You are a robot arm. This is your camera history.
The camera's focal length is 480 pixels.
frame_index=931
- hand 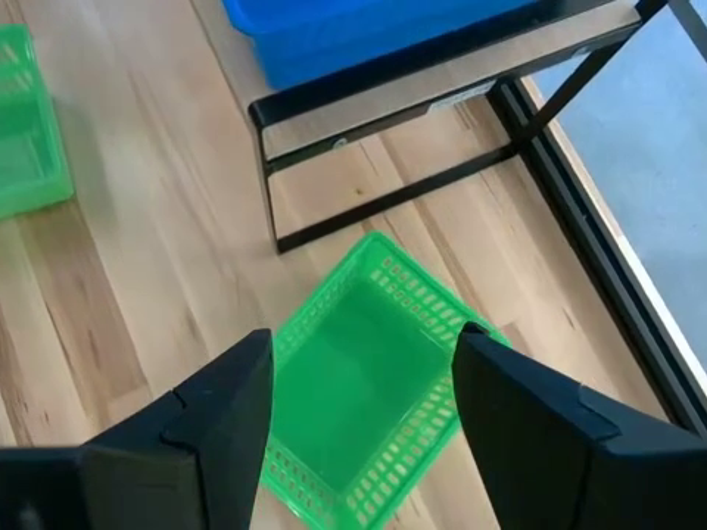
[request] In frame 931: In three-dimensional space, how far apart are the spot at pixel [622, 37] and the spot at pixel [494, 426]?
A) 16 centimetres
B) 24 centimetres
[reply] B)
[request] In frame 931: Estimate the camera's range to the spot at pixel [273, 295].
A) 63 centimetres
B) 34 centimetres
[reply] B)
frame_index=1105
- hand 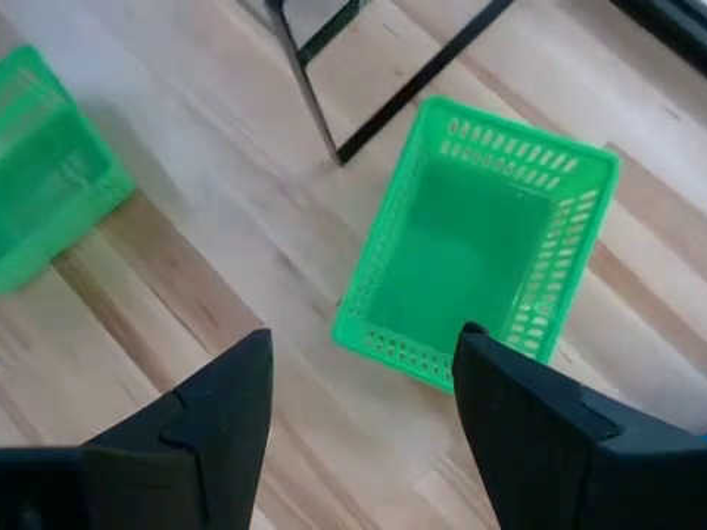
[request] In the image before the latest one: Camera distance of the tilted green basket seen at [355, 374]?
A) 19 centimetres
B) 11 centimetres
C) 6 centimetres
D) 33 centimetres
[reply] D)
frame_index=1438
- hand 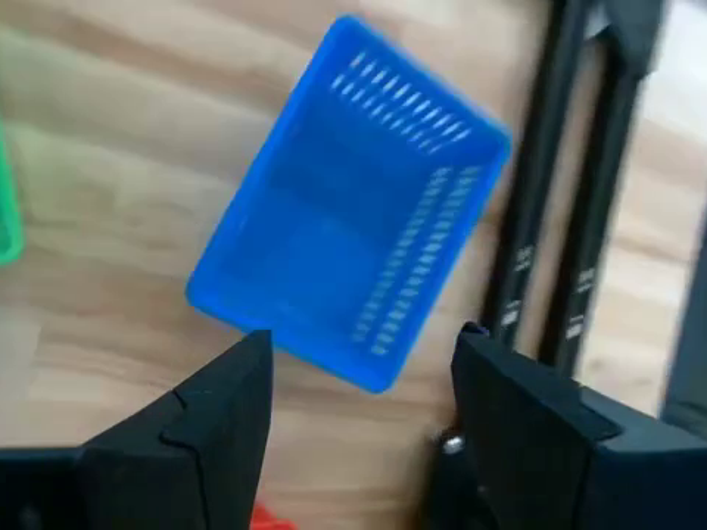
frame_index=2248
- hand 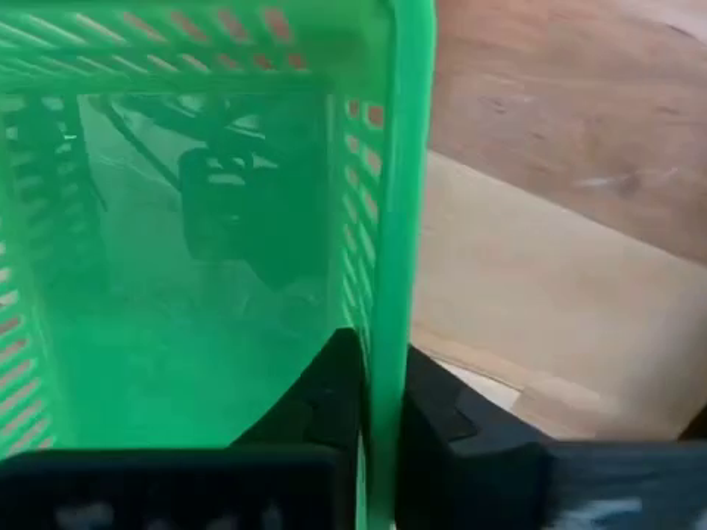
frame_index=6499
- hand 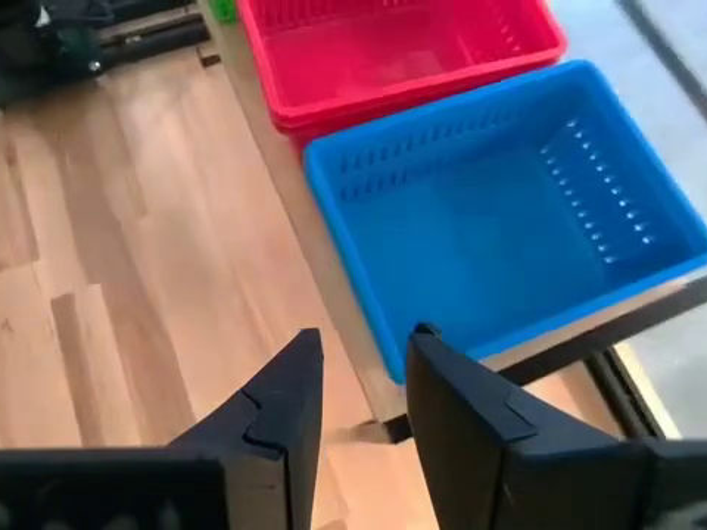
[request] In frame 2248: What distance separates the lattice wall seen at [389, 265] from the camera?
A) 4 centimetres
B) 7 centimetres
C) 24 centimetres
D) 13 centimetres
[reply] B)
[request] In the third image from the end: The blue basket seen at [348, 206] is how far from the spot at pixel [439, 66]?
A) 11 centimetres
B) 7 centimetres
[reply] A)
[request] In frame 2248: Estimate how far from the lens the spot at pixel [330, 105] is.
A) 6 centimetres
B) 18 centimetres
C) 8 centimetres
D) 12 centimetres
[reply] D)
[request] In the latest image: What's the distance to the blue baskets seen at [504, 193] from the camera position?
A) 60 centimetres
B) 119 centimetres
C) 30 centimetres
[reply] C)
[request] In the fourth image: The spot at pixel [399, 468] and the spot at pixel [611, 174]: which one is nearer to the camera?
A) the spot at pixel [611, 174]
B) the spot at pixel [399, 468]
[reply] B)
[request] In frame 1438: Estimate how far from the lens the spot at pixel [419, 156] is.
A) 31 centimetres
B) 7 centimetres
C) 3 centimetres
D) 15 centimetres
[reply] A)
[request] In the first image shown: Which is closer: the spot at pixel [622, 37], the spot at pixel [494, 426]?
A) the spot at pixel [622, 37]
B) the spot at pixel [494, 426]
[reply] B)
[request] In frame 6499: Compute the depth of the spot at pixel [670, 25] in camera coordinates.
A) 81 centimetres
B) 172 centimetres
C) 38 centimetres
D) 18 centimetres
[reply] B)
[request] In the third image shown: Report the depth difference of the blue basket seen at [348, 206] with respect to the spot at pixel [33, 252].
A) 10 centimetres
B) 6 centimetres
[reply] B)
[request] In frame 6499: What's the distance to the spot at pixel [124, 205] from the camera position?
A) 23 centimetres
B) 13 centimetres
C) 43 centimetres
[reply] C)
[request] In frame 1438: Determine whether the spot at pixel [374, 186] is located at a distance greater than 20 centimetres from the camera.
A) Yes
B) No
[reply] A)
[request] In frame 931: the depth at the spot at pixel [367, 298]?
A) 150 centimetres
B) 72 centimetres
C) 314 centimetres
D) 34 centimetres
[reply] D)
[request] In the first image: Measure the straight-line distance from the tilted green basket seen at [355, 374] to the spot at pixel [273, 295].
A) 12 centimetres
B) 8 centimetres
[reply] B)
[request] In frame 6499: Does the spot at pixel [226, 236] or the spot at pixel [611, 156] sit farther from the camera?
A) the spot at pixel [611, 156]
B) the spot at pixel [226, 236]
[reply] B)
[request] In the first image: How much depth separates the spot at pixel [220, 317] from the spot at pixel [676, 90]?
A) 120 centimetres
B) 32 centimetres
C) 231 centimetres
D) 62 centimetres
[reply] A)
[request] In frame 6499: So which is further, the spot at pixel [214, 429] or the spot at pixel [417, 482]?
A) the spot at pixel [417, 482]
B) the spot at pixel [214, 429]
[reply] A)
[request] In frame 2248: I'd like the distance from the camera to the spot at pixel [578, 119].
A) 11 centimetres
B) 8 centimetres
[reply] A)
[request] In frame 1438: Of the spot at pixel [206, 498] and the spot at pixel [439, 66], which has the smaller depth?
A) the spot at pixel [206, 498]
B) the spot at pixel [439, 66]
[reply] A)
